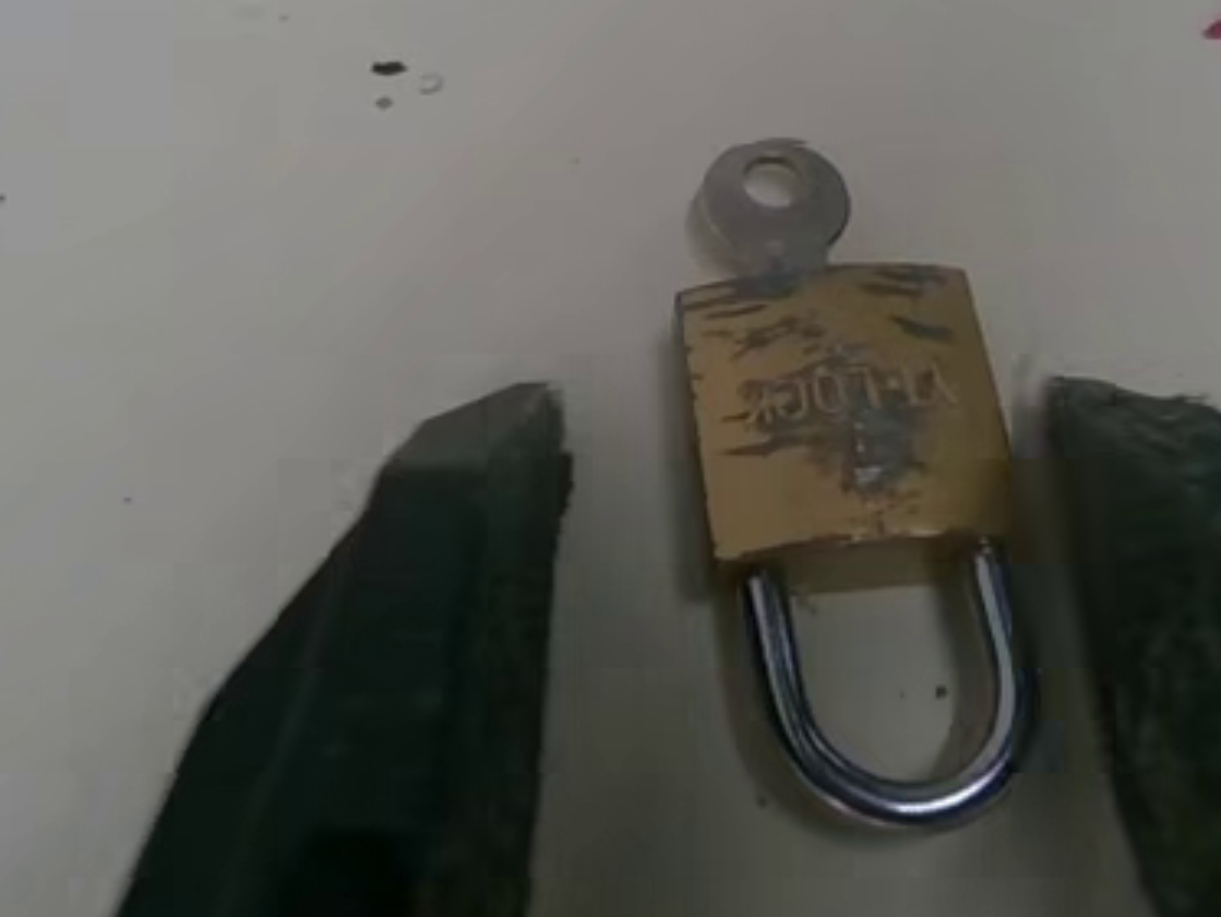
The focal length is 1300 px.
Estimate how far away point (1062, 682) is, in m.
0.10
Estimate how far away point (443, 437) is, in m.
0.09
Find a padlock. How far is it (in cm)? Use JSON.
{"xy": [846, 417], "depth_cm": 9.7}
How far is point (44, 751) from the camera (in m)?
0.09
